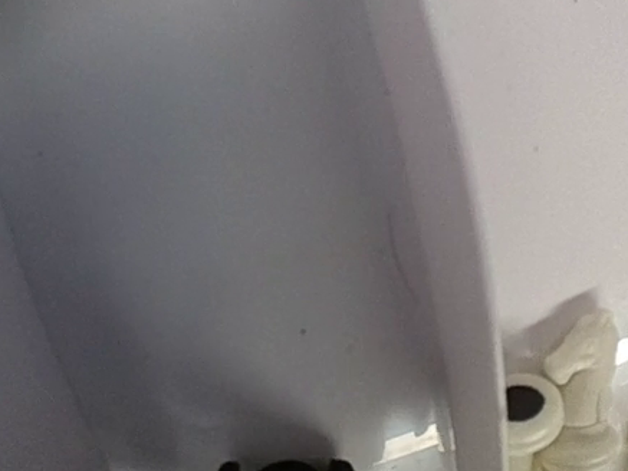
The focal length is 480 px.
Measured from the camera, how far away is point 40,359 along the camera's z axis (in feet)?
0.272

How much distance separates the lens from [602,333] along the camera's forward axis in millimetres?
82

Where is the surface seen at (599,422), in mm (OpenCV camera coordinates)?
(57, 37, 80)

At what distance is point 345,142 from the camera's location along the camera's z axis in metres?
0.080

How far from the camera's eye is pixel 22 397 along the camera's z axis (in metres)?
0.074

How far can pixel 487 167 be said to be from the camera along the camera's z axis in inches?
3.17

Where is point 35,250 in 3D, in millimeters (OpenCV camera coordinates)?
(-54, 3, 83)

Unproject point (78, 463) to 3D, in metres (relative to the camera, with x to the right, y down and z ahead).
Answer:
(-0.048, 0.047, 0.084)

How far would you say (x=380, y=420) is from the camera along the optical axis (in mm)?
92

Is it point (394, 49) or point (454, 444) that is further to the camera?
point (454, 444)

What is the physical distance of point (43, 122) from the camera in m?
0.078

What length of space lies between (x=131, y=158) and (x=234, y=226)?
2.2cm

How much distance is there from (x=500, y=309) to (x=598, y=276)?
0.022m

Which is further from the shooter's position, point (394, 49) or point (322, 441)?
point (322, 441)

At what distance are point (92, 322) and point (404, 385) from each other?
0.204 ft

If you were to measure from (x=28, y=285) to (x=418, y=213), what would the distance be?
0.250 feet

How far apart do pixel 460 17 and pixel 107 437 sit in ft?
0.357

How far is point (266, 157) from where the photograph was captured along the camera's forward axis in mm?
80

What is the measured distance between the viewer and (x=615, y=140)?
8.0cm
